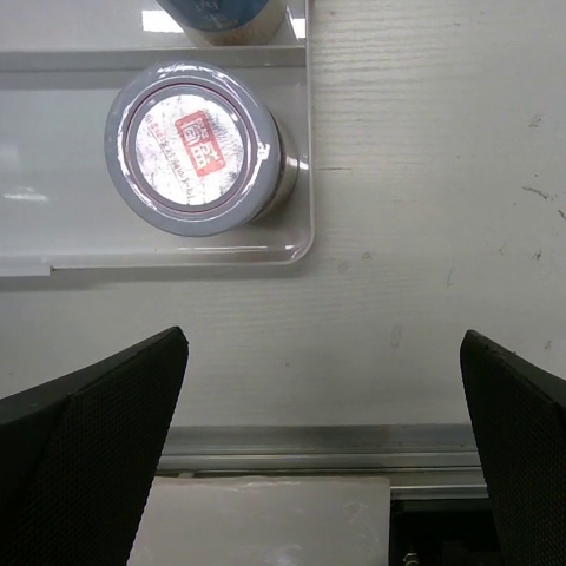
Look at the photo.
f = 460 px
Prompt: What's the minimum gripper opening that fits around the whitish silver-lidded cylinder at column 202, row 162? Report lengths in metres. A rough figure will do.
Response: Around 0.06 m, I'd say.

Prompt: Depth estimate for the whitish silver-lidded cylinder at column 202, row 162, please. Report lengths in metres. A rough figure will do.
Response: Its depth is about 0.16 m.

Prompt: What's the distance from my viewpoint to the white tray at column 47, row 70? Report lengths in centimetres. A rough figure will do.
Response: The depth is 24 cm.

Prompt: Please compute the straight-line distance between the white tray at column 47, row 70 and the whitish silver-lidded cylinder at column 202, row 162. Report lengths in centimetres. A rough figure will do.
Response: About 15 cm.

